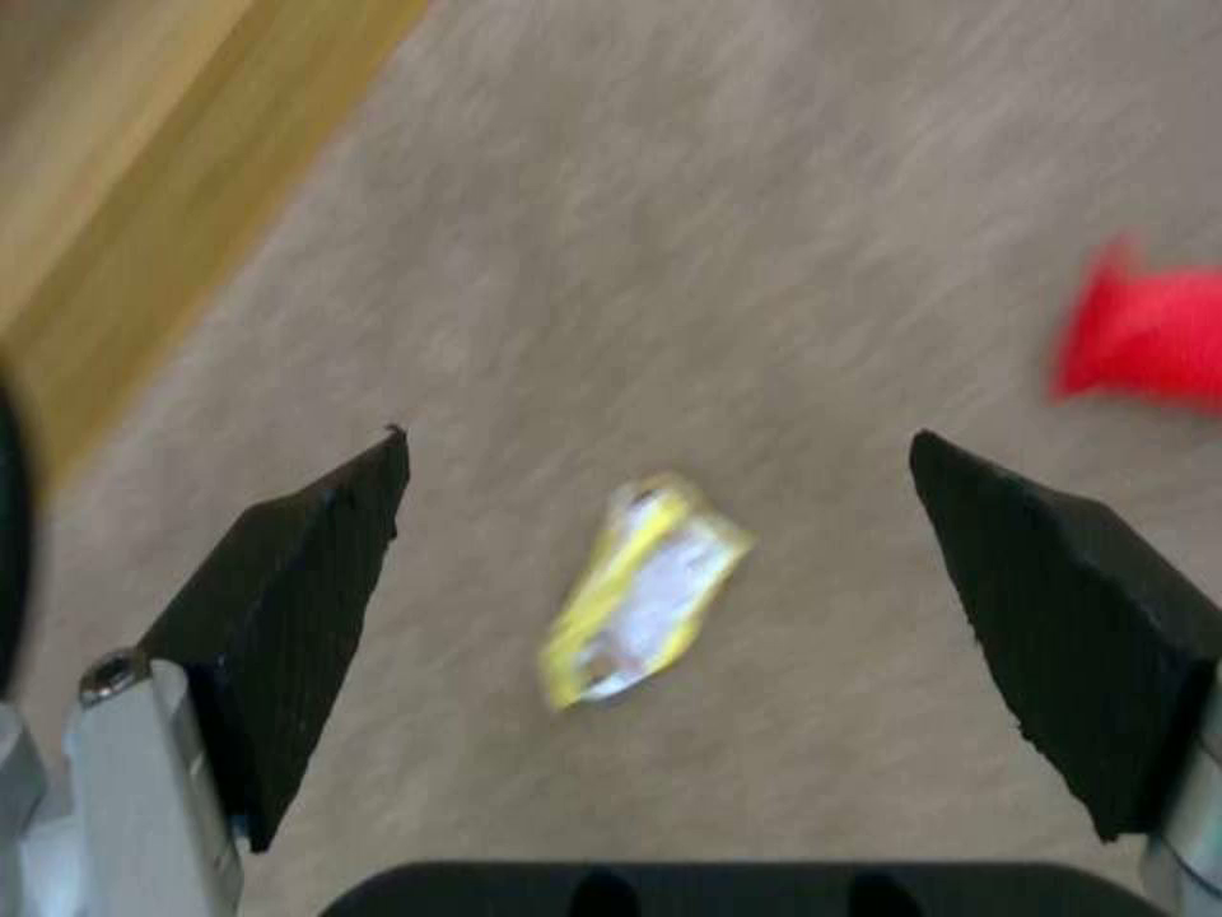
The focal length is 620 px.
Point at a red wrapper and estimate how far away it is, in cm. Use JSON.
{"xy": [1146, 334], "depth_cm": 26.3}
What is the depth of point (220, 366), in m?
0.461
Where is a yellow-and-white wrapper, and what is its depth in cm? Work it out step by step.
Location: (644, 590)
Edge pixels: (583, 572), (694, 640)
Apparent size = √((694 − 583)² + (640 − 572)²) = 130 px
Physical size ≈ 6.3 cm
Distance = focal length × physical size / apparent size = 620 × 6.3 / 130 = 30.0 cm
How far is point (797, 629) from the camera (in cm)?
28.8
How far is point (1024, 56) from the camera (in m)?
0.334
